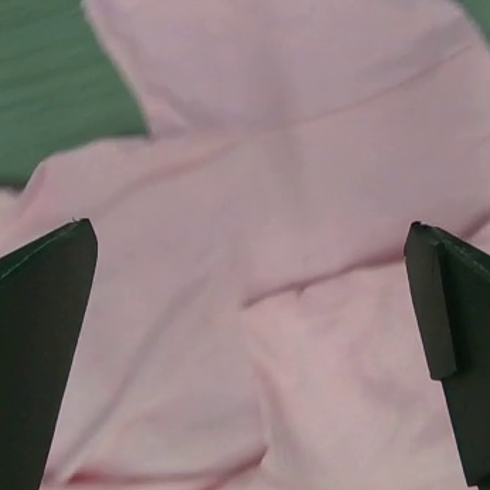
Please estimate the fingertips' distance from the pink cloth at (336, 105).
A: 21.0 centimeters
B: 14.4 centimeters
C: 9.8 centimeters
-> A
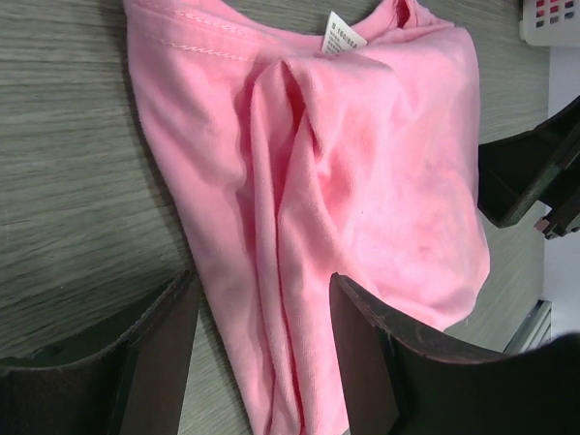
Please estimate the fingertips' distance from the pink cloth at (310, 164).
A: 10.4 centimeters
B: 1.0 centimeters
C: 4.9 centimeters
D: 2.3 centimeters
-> C
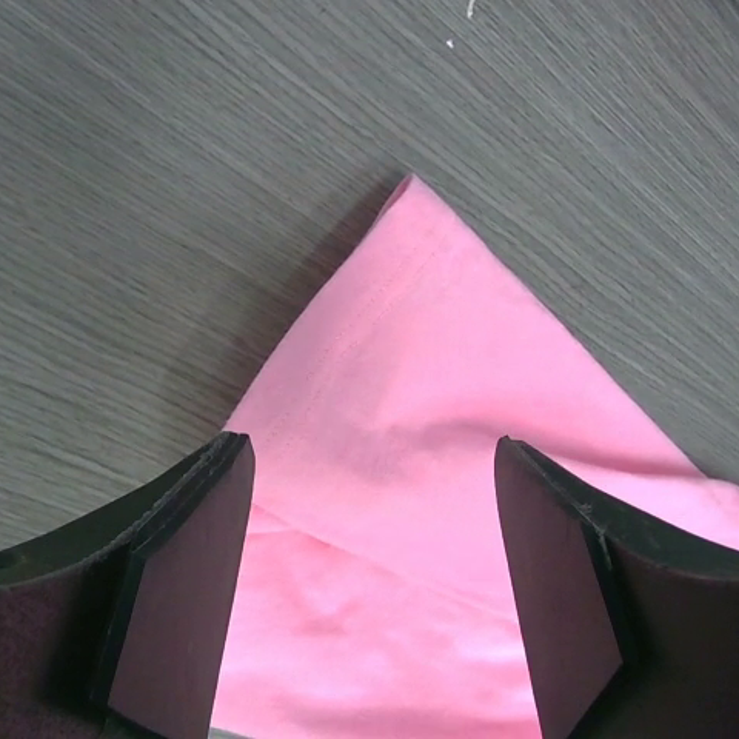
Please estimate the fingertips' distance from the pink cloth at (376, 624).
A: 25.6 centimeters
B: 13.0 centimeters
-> B
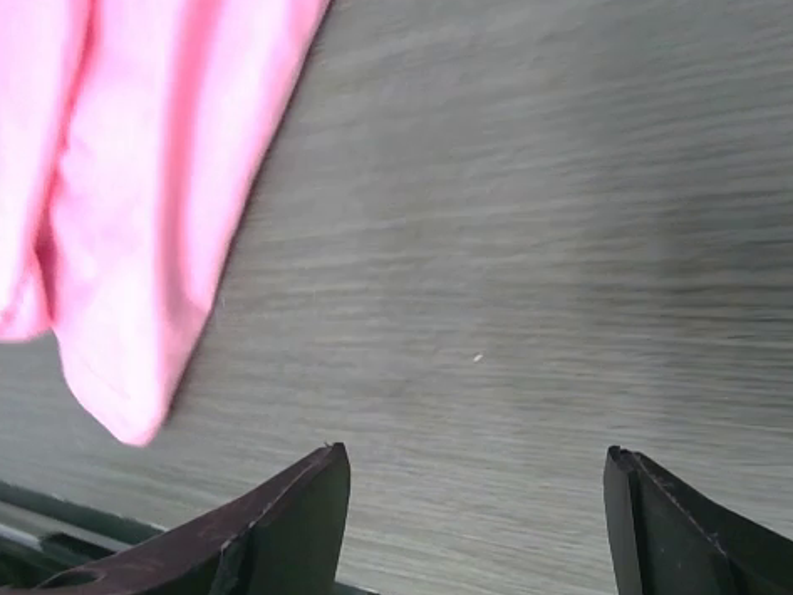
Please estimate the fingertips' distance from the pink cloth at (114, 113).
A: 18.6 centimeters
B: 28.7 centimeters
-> A
